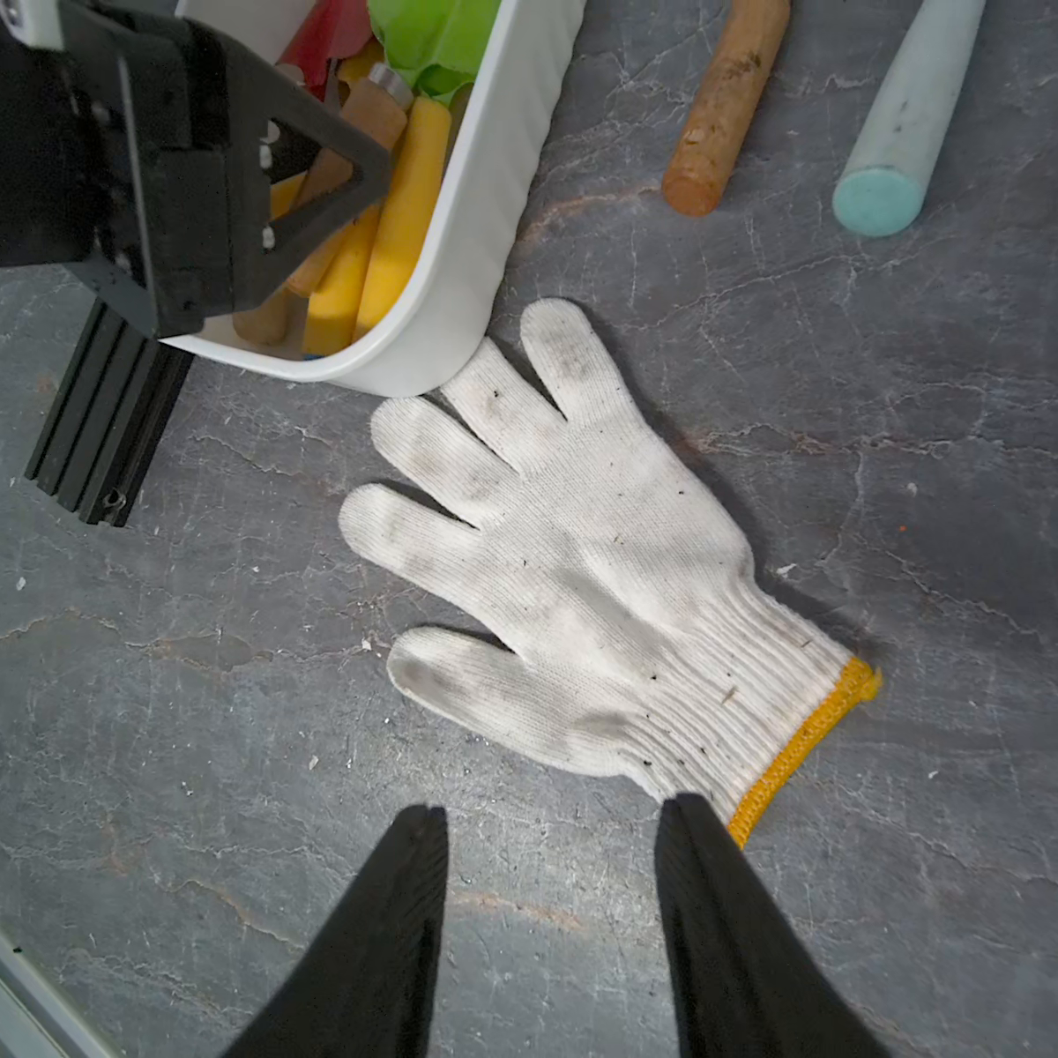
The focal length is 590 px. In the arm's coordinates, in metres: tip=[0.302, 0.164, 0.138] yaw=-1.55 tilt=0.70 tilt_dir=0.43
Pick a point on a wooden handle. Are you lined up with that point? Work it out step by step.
Wooden handle: pixel (732, 85)
Where the gripper would land if it went straight down: (661, 727)
Error right in the picture ≈ 0.033 m
Error up in the picture ≈ 0.207 m
Picture right, in the arm's axes = (cos(yaw), sin(yaw)) = (cos(-1.55), sin(-1.55)) = (0.021, -1.000)
Picture up, in the arm's axes = (-sin(yaw), cos(yaw)) = (1.000, 0.021)
Move = error right × picture right + error up × picture up = 0.033 × (0.021, -1.000) + 0.207 × (1.000, 0.021) = (0.208, -0.029) m
Goal = tip + move = (0.302, 0.164) + (0.208, -0.029) = (0.510, 0.135) m
Length of the move = √(0.208² + (-0.029)²) = 0.210 m
Lined up (within 0.02 m)? 0.210 ≥ 0.02, so no
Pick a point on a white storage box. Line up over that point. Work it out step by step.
White storage box: pixel (414, 350)
Where the gripper would land if it went straight down: (661, 727)
Error right in the picture ≈ -0.083 m
Error up in the picture ≈ 0.126 m
Picture right, in the arm's axes = (cos(yaw), sin(yaw)) = (cos(-1.55), sin(-1.55)) = (0.021, -1.000)
Picture up, in the arm's axes = (-sin(yaw), cos(yaw)) = (1.000, 0.021)
Move = error right × picture right + error up × picture up = -0.083 × (0.021, -1.000) + 0.126 × (1.000, 0.021) = (0.124, 0.086) m
Goal = tip + move = (0.302, 0.164) + (0.124, 0.086) = (0.426, 0.250) m
Length of the move = √(0.124² + 0.086²) = 0.151 m
Already lined up (within 0.02 m)? 0.151 ≥ 0.02, so no
